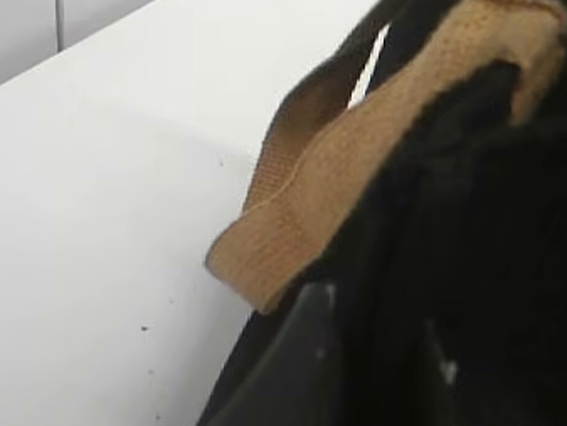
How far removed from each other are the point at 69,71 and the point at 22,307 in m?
0.204

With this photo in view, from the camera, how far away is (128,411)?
37.0 cm

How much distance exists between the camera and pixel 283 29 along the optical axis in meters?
0.641

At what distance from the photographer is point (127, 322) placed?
40.4 centimetres

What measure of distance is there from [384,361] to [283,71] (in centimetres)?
50.7

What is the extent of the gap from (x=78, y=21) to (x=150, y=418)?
1.135ft

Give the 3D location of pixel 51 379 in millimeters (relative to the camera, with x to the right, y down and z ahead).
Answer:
(-98, 70, 376)

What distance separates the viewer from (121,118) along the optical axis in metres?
0.522

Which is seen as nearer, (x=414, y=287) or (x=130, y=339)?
(x=414, y=287)

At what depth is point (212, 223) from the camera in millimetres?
464

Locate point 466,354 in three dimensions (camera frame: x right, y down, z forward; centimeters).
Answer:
(2.2, 1.7, 9.8)

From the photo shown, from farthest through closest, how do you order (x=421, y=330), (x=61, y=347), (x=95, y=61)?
(x=95, y=61) → (x=61, y=347) → (x=421, y=330)

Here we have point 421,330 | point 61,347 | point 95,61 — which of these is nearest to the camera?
point 421,330

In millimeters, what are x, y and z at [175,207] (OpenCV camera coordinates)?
(-59, -3, 468)

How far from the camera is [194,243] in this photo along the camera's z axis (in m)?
0.449

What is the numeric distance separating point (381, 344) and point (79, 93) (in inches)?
18.27

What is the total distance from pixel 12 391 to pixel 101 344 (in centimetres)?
4.2

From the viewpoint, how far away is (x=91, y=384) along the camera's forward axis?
37.7 centimetres

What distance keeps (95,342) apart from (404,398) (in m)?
0.318

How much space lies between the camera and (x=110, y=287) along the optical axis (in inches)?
16.50

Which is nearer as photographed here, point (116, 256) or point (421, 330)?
point (421, 330)

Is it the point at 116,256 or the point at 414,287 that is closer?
the point at 414,287

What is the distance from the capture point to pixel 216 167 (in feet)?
1.642
